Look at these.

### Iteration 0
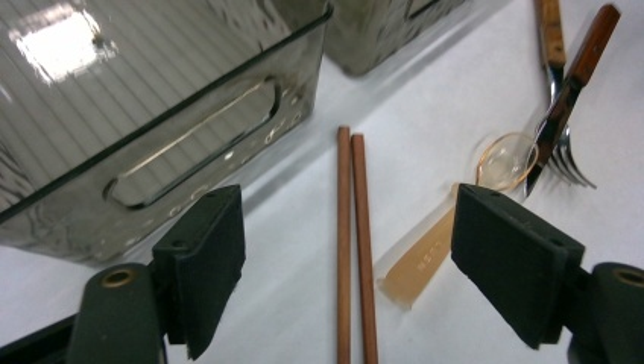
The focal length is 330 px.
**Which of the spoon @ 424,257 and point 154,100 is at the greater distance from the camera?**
Point 154,100

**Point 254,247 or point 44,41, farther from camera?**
Point 44,41


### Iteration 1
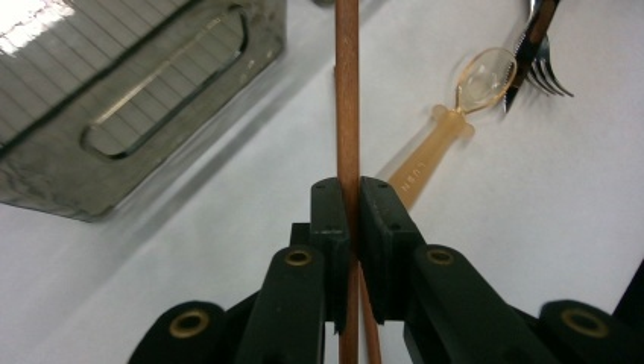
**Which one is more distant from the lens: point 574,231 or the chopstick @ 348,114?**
Point 574,231

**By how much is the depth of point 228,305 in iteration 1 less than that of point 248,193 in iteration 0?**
0.025 m


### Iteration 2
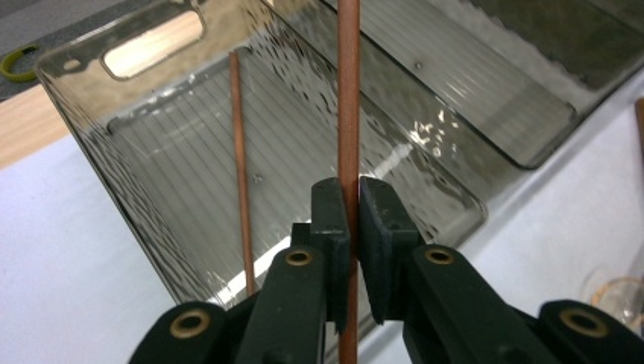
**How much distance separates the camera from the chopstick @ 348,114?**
Approximately 0.090 m


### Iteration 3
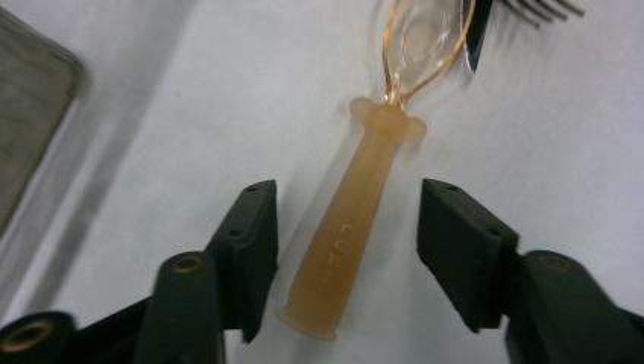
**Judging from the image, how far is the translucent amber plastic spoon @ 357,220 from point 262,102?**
Approximately 0.055 m

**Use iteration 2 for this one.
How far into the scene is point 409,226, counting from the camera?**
Approximately 0.078 m

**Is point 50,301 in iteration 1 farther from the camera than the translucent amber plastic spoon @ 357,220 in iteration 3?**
Yes

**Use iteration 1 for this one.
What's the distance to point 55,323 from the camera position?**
Approximately 0.153 m

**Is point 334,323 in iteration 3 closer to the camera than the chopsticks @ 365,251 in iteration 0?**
Yes

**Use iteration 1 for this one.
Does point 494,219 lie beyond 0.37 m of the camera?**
No

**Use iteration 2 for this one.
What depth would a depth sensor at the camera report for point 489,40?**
Approximately 0.321 m

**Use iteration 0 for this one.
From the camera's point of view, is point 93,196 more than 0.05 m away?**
Yes

